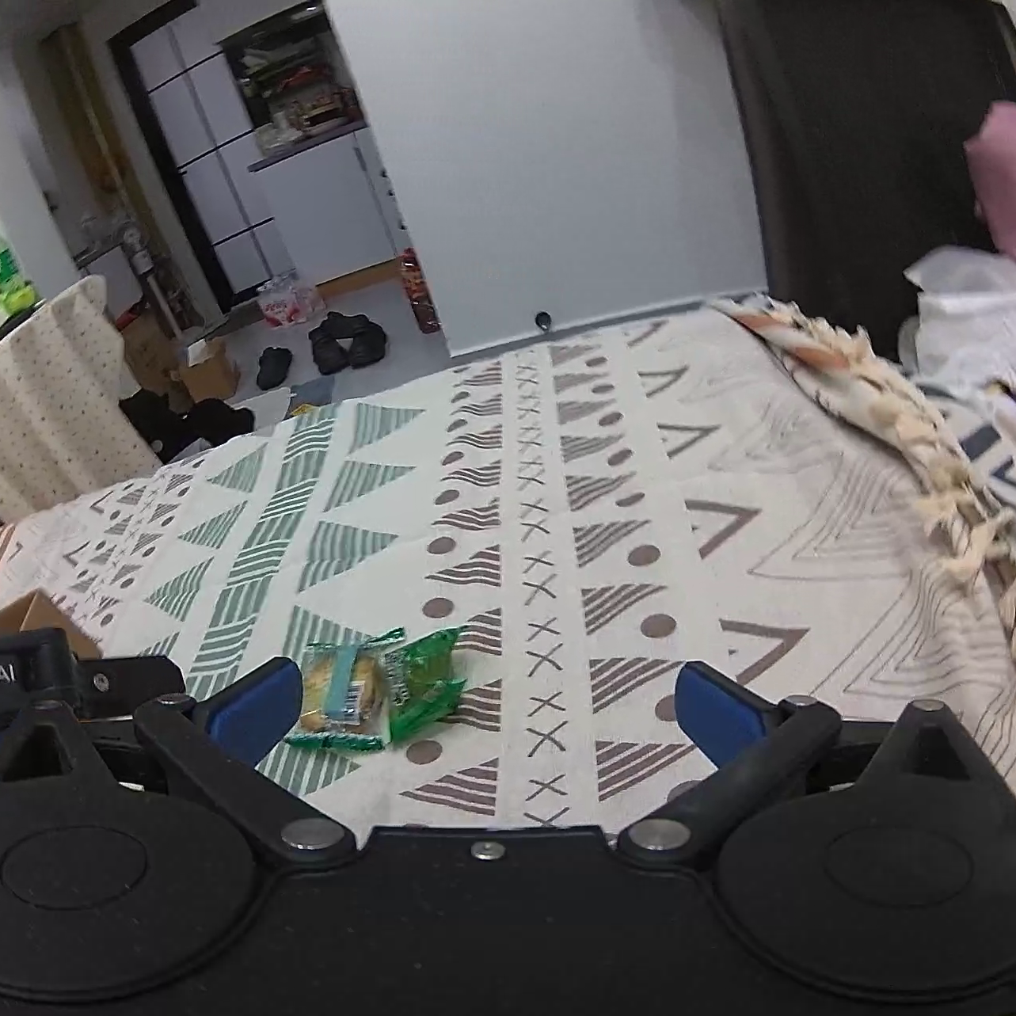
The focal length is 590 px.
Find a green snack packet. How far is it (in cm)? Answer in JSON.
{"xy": [424, 687], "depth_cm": 27.3}
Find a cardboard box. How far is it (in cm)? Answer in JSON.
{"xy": [214, 377], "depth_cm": 197.2}
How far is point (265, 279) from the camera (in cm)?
302.8
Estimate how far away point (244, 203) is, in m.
2.722
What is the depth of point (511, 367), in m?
0.528
